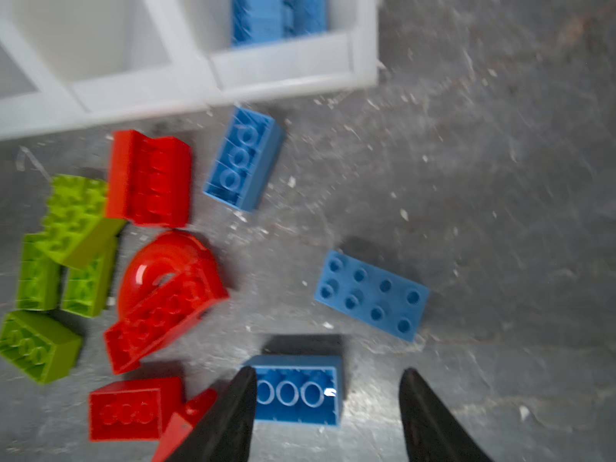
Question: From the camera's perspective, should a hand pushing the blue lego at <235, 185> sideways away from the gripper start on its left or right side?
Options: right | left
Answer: right

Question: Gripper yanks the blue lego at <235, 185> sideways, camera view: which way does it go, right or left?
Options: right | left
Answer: right

